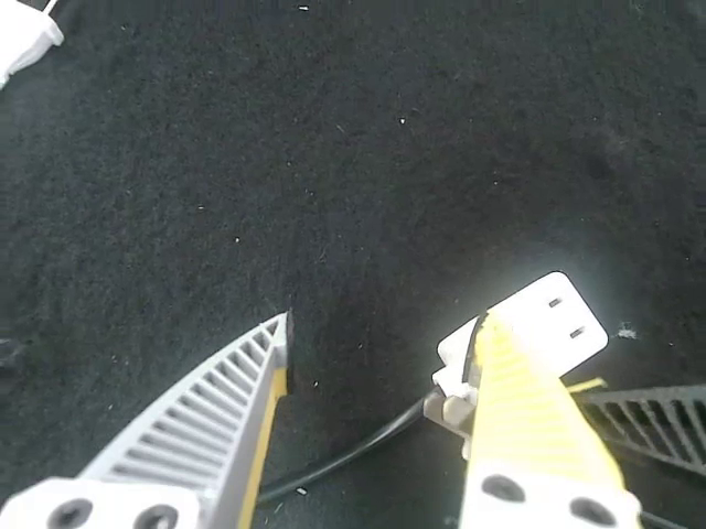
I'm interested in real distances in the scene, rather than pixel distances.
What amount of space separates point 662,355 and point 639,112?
107 millimetres

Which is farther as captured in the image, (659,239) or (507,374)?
(659,239)

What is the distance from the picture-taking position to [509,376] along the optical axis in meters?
0.095

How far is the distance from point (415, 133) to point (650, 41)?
0.433 feet

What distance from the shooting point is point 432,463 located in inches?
6.53

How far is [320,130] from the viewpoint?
19.9 centimetres

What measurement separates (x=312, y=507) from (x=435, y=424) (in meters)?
0.048

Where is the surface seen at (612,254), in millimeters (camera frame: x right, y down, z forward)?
(107, -1, 198)

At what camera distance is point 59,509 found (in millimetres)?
71

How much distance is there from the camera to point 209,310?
172mm

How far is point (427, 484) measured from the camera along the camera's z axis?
0.537 ft

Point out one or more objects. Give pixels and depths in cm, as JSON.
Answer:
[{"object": "outlet socket", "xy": [552, 320], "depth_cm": 16.5}]

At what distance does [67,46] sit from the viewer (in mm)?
196

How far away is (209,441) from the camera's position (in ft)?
0.295

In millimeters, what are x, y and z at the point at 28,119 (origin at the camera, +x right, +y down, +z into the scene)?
(-114, -50, 184)

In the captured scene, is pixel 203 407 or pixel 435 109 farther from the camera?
pixel 435 109

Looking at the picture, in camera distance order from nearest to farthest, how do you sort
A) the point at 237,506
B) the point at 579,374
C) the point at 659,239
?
the point at 237,506, the point at 579,374, the point at 659,239

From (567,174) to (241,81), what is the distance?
138mm
